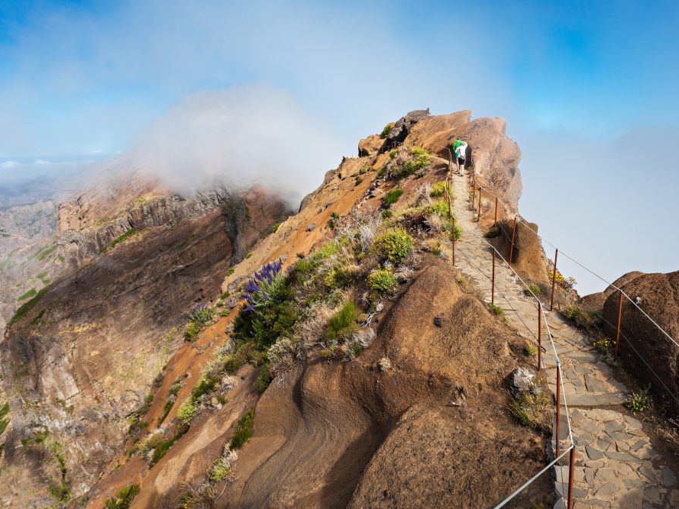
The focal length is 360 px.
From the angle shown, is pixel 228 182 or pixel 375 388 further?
pixel 228 182

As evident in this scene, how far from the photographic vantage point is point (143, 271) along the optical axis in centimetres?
5388

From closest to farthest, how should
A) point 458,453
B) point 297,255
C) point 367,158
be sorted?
point 458,453
point 297,255
point 367,158

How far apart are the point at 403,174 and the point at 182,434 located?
15818mm

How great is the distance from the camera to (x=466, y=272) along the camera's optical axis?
9.22 meters

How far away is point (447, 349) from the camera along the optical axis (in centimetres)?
626

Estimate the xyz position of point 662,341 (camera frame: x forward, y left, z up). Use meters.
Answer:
(5.27, -4.89, -1.31)

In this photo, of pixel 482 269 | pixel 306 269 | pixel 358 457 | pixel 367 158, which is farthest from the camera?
pixel 367 158

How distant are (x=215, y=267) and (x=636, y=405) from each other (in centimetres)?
5987

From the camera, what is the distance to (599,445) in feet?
15.2

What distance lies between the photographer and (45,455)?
1484 inches

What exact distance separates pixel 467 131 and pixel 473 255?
16268 millimetres

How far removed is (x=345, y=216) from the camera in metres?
20.4

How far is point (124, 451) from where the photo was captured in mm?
15868

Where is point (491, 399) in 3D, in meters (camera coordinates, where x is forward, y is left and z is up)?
(5.36, -2.31, -2.20)

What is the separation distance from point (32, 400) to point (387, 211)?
4898cm

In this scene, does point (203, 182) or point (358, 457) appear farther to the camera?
point (203, 182)

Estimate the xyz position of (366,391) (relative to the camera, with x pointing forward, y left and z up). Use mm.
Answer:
(6435, -501, -2462)

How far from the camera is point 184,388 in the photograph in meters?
15.2

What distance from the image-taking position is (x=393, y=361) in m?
6.42

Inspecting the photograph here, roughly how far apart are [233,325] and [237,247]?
4420 cm

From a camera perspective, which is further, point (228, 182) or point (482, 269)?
point (228, 182)

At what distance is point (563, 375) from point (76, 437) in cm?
4899
